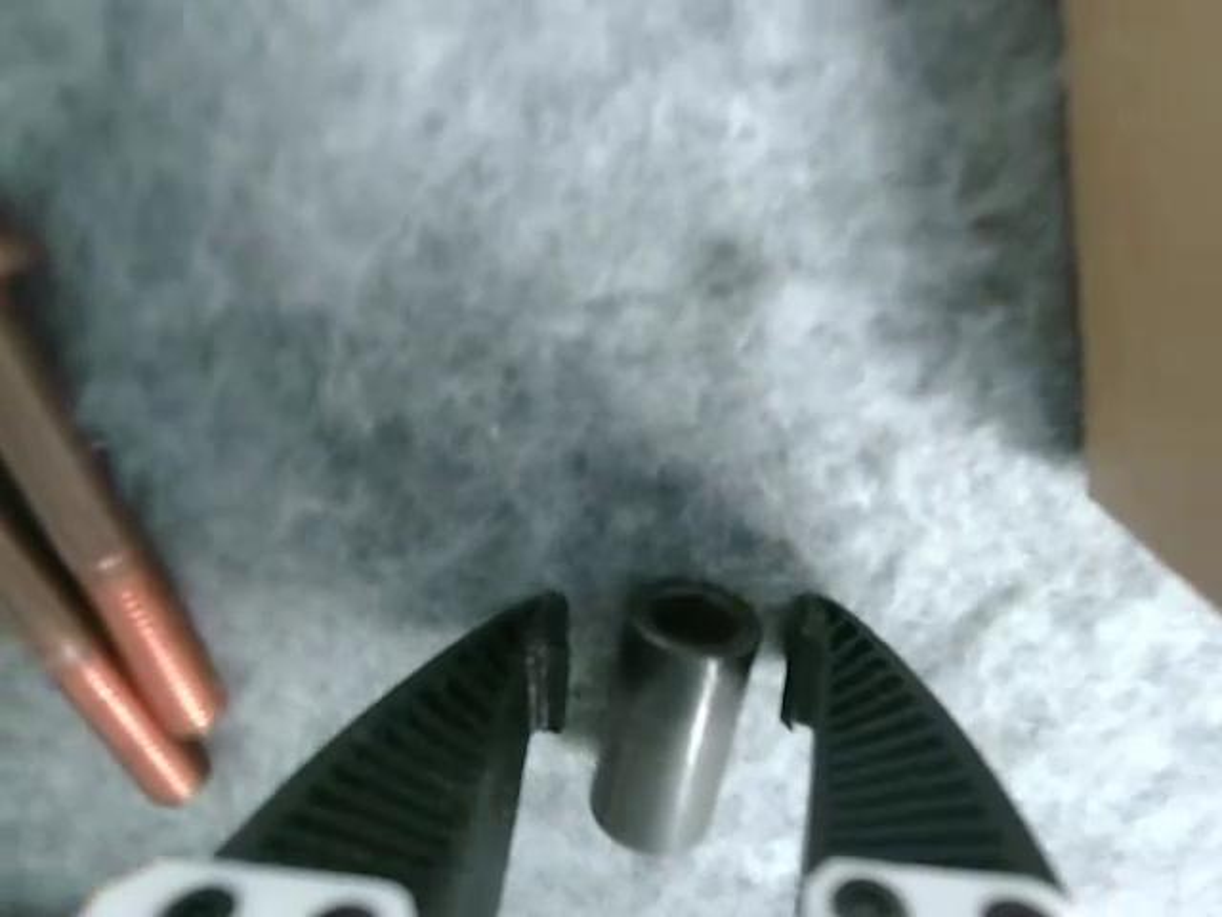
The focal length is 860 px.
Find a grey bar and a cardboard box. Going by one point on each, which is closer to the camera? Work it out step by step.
Grey bar: at (690, 640), depth ≈ 10.5 cm
Cardboard box: at (1142, 56), depth ≈ 7.6 cm
Compare the depths: 7.6 < 10.5
Closer: cardboard box
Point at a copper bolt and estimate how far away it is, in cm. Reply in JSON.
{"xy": [167, 768], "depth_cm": 12.4}
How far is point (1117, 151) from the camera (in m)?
0.08
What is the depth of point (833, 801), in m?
0.09
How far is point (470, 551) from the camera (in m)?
0.12
